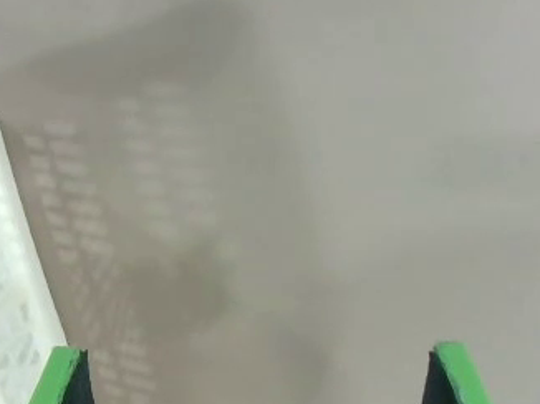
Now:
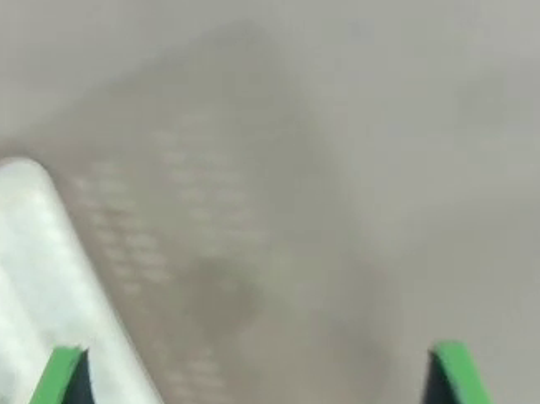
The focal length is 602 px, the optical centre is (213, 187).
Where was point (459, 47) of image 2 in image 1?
[442, 53]
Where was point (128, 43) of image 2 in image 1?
[102, 2]
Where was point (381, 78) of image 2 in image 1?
[358, 73]
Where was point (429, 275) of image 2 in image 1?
[381, 284]
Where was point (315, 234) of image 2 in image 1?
[267, 225]
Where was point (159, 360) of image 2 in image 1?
[89, 336]
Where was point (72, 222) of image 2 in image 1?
[17, 180]
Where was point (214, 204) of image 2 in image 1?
[167, 180]
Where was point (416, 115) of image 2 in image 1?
[388, 116]
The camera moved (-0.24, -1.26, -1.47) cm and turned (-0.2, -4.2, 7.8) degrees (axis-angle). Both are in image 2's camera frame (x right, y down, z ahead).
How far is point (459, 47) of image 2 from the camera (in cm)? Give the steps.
Match in image 1: (442, 53)
Lens distortion: too large to triangulate
Estimated depth: about 29.9 cm
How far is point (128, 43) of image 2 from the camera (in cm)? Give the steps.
Match in image 1: (102, 2)
Lens distortion: too large to triangulate
Estimated depth: about 32.8 cm
